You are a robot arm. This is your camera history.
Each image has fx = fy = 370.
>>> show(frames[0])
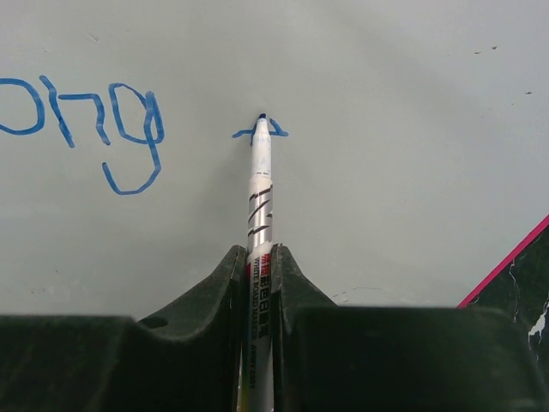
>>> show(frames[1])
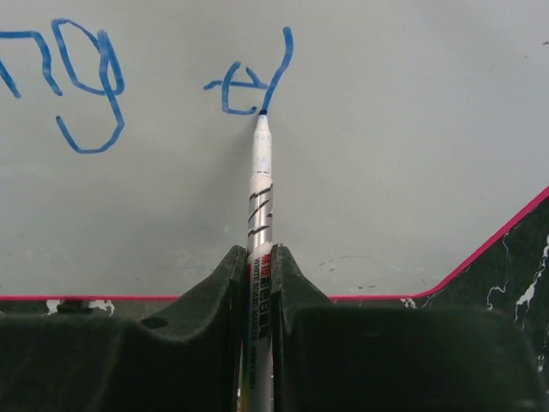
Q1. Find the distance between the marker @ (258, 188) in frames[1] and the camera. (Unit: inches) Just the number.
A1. 5.9

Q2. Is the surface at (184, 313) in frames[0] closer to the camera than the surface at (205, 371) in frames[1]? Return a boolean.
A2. False

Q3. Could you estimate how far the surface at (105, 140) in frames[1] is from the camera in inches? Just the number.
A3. 6.8

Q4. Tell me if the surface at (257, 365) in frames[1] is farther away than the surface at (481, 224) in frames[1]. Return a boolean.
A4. False

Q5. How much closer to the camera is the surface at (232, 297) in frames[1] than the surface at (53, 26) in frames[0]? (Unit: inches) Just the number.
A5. 1.7

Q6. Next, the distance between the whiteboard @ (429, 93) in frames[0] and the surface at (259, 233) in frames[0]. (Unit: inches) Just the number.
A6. 4.1

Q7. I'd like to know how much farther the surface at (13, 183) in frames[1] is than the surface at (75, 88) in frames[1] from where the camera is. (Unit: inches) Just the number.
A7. 1.6

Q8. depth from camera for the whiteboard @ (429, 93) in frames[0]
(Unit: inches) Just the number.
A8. 6.8

